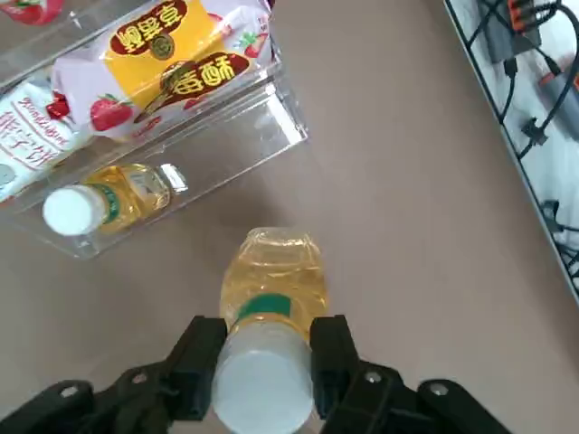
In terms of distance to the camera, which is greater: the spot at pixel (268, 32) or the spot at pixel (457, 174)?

The spot at pixel (457, 174).

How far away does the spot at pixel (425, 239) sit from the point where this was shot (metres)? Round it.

0.47 m.

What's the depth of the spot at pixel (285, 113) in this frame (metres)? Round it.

0.43 m.

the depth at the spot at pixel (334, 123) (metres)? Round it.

0.44 m.

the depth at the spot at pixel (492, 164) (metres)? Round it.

0.46 m.

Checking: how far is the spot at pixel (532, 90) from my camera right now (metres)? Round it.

0.45 m.

